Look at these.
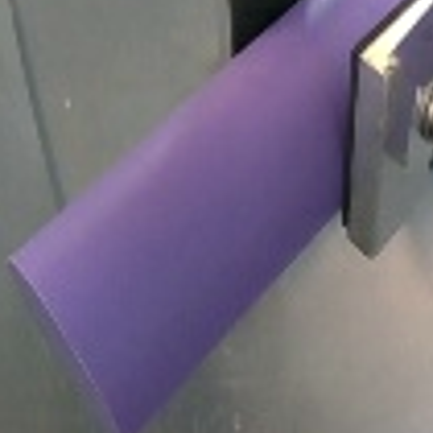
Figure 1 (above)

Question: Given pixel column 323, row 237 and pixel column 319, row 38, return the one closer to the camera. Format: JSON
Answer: {"estimate": "pixel column 319, row 38"}

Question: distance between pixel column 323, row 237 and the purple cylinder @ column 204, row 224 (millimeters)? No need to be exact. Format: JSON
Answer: {"estimate_mm": 248}

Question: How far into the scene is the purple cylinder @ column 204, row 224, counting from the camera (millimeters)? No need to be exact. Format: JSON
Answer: {"estimate_mm": 109}

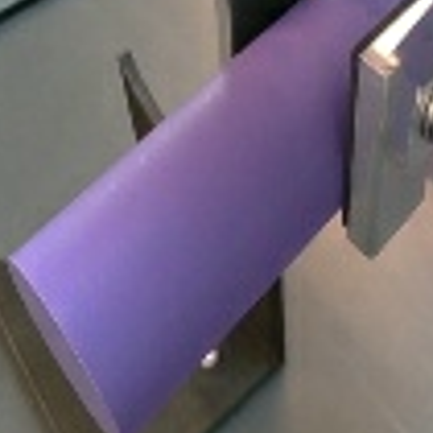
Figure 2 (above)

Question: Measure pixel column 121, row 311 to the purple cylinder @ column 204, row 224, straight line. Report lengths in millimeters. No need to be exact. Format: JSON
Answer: {"estimate_mm": 20}

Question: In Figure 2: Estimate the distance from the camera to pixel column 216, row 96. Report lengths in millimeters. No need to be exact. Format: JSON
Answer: {"estimate_mm": 134}

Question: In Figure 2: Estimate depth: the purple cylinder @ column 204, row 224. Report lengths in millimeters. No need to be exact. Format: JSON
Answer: {"estimate_mm": 122}

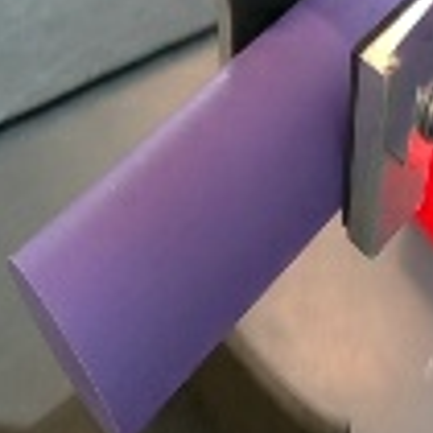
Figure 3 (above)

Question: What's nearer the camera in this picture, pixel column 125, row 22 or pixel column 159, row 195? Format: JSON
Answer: {"estimate": "pixel column 159, row 195"}

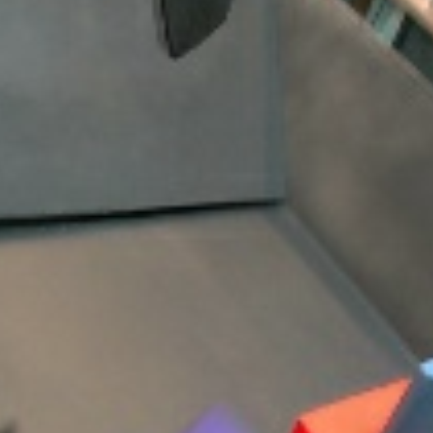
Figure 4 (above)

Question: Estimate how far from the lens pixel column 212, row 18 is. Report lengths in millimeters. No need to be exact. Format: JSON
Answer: {"estimate_mm": 171}

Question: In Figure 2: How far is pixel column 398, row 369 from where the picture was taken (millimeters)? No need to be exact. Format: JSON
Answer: {"estimate_mm": 308}

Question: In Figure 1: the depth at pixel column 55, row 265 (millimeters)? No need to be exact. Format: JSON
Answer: {"estimate_mm": 101}

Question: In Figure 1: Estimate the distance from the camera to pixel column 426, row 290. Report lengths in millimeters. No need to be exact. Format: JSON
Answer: {"estimate_mm": 325}

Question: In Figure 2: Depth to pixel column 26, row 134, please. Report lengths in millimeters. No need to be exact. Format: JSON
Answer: {"estimate_mm": 418}

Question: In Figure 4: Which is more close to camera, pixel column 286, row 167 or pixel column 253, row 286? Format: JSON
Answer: {"estimate": "pixel column 253, row 286"}

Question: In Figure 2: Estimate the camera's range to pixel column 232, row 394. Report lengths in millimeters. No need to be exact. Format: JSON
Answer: {"estimate_mm": 304}

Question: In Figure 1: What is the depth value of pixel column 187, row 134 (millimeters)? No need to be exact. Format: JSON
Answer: {"estimate_mm": 114}

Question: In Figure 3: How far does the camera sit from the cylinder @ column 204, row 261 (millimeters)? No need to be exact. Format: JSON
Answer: {"estimate_mm": 125}

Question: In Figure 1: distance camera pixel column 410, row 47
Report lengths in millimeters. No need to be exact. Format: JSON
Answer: {"estimate_mm": 104}

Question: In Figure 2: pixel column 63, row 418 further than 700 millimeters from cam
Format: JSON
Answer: {"estimate": false}

